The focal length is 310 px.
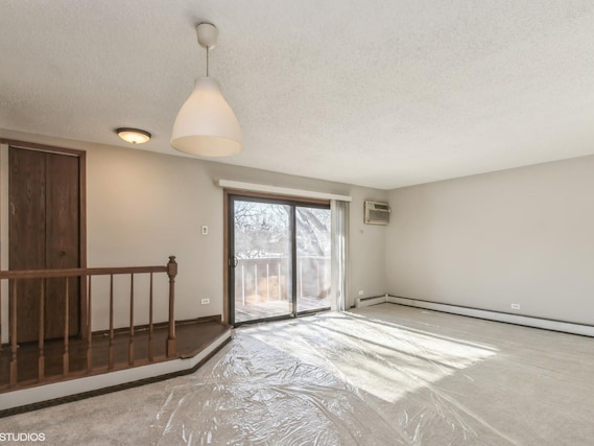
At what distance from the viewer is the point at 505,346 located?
3766 millimetres

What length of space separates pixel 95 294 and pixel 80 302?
17 cm

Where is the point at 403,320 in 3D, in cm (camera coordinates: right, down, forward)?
(170, 156, 501)

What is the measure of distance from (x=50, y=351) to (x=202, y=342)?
4.78 ft

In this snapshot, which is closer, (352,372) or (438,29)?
(438,29)

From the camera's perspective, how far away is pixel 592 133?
3.33 meters

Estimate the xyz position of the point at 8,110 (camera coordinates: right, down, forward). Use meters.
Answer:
(-2.56, -1.00, 2.72)

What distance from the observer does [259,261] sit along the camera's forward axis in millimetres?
4852

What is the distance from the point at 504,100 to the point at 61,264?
4.66 meters

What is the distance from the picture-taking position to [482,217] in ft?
16.9

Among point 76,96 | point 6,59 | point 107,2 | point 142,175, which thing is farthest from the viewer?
point 142,175

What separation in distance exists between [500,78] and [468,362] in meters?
2.69

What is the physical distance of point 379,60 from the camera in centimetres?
201

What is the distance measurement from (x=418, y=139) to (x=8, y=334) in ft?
15.7

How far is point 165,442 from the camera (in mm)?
1954

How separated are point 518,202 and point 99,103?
550 centimetres

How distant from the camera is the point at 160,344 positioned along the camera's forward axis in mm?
3286

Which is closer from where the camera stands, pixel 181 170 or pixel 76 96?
pixel 76 96

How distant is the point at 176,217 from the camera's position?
13.5 feet

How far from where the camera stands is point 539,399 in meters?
2.50

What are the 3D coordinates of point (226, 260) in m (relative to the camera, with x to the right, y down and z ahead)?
(-1.03, 0.54, 4.48)

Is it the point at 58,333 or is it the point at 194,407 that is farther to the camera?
the point at 58,333

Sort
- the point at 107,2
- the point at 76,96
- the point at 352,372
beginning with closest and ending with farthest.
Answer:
the point at 107,2, the point at 76,96, the point at 352,372
